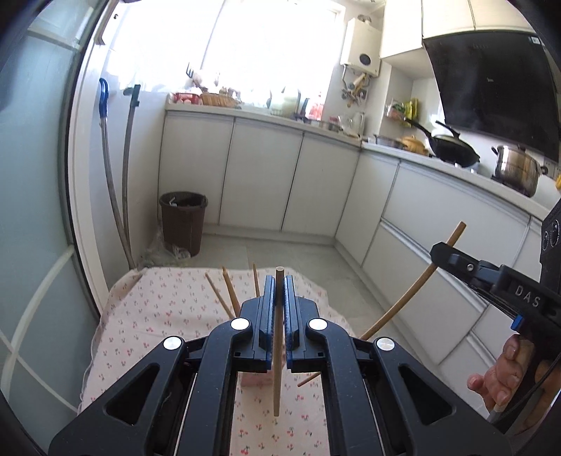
**Along the viewing direction, how far away is the point at [247, 384]?
a. 19.2 inches
b. 12.6 inches**
b. 12.6 inches

**The point at [401, 194] and the point at [370, 294]: which is further from the camera?
a. the point at [370, 294]
b. the point at [401, 194]**
a. the point at [370, 294]

**The point at [165, 232] — depth?
a. 38.8 inches
b. 18.9 inches
c. 79.5 inches
d. 162.8 inches**
a. 38.8 inches

**Give me the depth of the point at [104, 186].
a. 20.0 inches
b. 6.7 inches
c. 3.8 inches
d. 11.6 inches**
a. 20.0 inches

**Is the distance from the camera to the point at [355, 215] greater than the distance to the point at [424, 312]?
a. Yes
b. No**
a. Yes

**How far is the point at [424, 312] away from the point at [401, 194]?
a. 46.5 inches
b. 21.9 inches
c. 15.0 inches
d. 31.9 inches**
b. 21.9 inches

